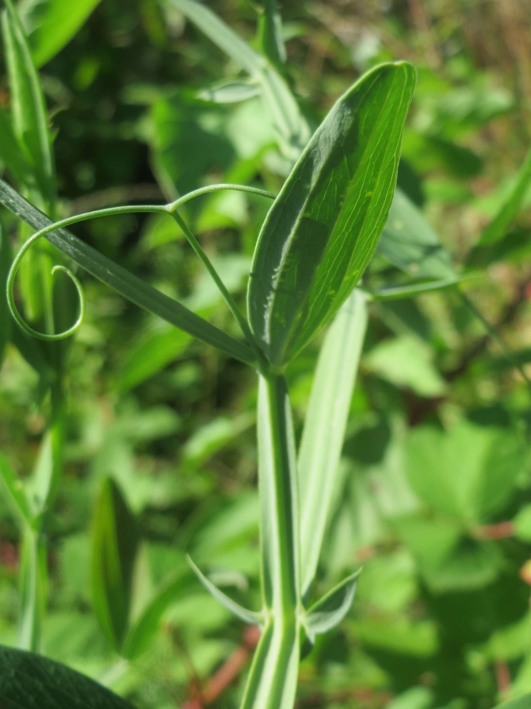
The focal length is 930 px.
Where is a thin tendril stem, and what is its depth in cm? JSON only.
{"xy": [134, 210], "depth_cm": 17.9}
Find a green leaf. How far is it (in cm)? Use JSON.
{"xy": [327, 428], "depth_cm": 21.5}
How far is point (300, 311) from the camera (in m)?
0.189
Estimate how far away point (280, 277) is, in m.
0.184
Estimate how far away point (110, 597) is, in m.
0.278
